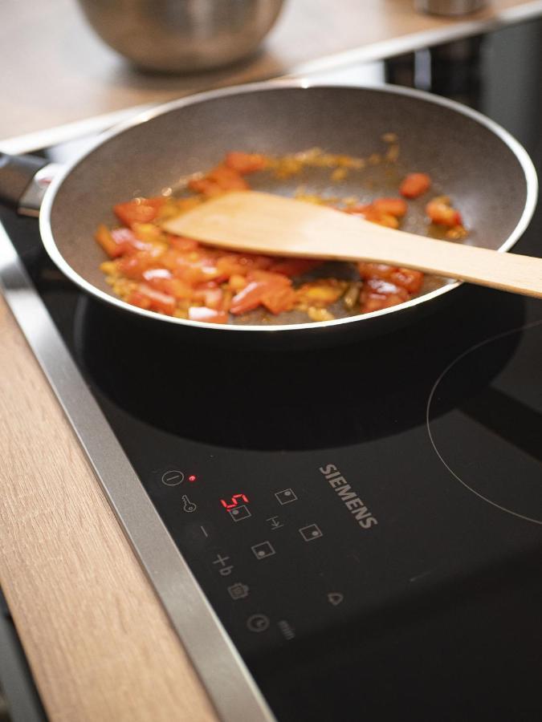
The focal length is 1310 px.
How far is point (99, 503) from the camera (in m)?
0.54
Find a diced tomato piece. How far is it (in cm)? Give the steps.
Location: (393, 275)
Opposite edges: (357, 266), (421, 282)
Size in pixels = sqrt((421 - 357)**2 + (282 - 266)**2) = 66 px
True size ~ 3.2 cm
Depth = focal length * true size / size in pixels = 1310 * 3.2 / 66 = 63.5 cm
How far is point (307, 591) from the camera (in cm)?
50.4
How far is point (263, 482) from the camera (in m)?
0.54
